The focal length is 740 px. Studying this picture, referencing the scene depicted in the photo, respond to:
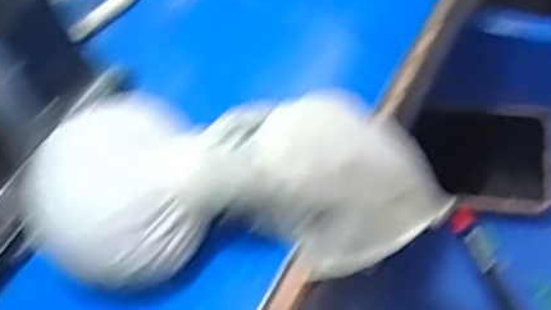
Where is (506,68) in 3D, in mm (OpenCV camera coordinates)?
(138, -52, 426)

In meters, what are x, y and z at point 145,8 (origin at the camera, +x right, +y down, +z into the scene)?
(-0.062, -0.071, 0.368)

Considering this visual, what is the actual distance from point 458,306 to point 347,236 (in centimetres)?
15.8

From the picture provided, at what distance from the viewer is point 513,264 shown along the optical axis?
0.393 meters

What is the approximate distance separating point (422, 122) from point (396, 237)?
0.686 ft

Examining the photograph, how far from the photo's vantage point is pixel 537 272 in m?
0.389

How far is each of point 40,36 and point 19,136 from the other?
39 millimetres

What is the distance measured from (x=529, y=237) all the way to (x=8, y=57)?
0.283 m

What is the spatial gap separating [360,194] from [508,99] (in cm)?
22.4

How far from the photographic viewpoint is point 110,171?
275 millimetres

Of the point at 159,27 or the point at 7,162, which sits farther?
the point at 159,27

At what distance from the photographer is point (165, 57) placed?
0.351m

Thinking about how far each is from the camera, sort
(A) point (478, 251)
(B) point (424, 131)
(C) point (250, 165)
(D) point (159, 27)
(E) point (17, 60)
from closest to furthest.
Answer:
(C) point (250, 165)
(E) point (17, 60)
(D) point (159, 27)
(A) point (478, 251)
(B) point (424, 131)

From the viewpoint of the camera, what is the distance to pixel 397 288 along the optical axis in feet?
1.323

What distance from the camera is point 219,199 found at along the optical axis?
26.1 centimetres

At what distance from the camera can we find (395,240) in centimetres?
26.4

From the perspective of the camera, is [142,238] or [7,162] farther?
[7,162]

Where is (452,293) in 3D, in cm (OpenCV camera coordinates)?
(9.7, 7.6, 39.8)

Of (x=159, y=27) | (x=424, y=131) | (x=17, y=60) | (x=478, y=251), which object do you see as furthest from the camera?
(x=424, y=131)

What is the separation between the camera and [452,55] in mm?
430

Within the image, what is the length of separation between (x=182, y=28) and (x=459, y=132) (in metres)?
0.198

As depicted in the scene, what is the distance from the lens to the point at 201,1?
365 mm
